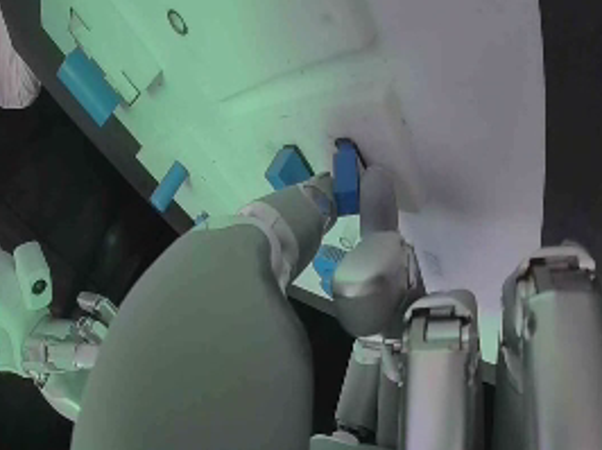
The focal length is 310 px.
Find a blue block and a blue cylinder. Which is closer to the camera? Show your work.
Blue block: at (286, 170), depth ≈ 14.8 cm
Blue cylinder: at (177, 172), depth ≈ 24.8 cm
Comparison: 14.8 < 24.8
Closer: blue block
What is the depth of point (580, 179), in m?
0.085
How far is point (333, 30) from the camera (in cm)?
9.0
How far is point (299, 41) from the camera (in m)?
0.099
